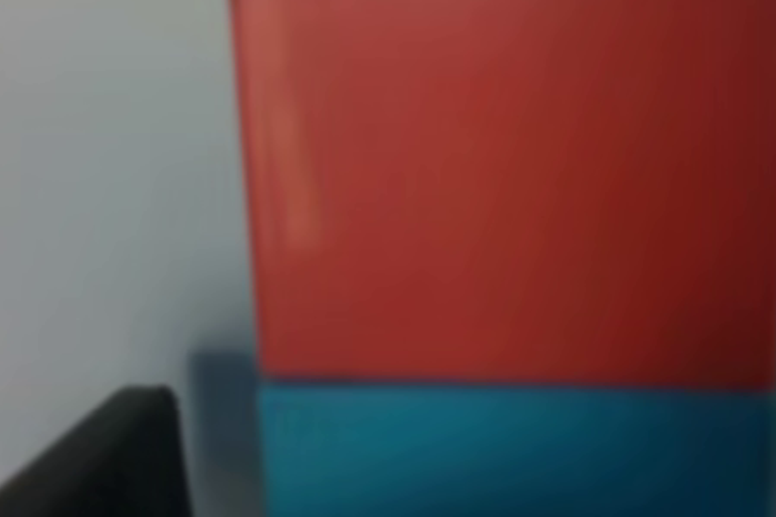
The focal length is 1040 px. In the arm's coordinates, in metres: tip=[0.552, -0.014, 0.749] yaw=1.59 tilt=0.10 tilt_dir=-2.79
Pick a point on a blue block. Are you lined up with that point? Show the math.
Blue block: pixel (515, 483)
Spot straight below the gripper: (500, 434)
Error right in the image ≈ 0.001 m
Error up in the image ≈ 0.009 m (as if seen from straight overhead; perspective puts the point's pixel below the landing spot)
Image right, in the arm's axes = (cos(yaw), sin(yaw)) = (cos(1.59), sin(1.59)) = (-0.019, 1.000)
Image up, in the arm's axes = (-sin(yaw), cos(yaw)) = (-1.000, -0.019)
Move = error right · image right + error up · image up = 0.001 · (-0.019, 1.000) + 0.009 · (-1.000, -0.019) = (-0.009, 0.001) m
Target = tip + move = (0.552, -0.014) + (-0.009, 0.001) = (0.543, -0.013) m
Distance to move = √((-0.009)² + 0.001²) = 0.009 m
Lined up (within 0.02 m)? 0.009 < 0.02, so yes
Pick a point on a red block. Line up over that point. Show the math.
Red block: pixel (515, 108)
Spot straight below the gripper: (500, 434)
Error right in the image ≈ 0.001 m
Error up in the image ≈ 0.044 m
Image right, in the arm's axes = (cos(yaw), sin(yaw)) = (cos(1.59), sin(1.59)) = (-0.019, 1.000)
Image up, in the arm's axes = (-sin(yaw), cos(yaw)) = (-1.000, -0.019)
Move = error right · image right + error up · image up = 0.001 · (-0.019, 1.000) + 0.044 · (-1.000, -0.019) = (-0.044, 0.000) m
Target = tip + move = (0.552, -0.014) + (-0.044, 0.000) = (0.508, -0.014) m
Distance to move = √((-0.044)² + 0.000²) = 0.044 m
Lined up before the move (within 0.02 m)? 0.044 ≥ 0.02, so no
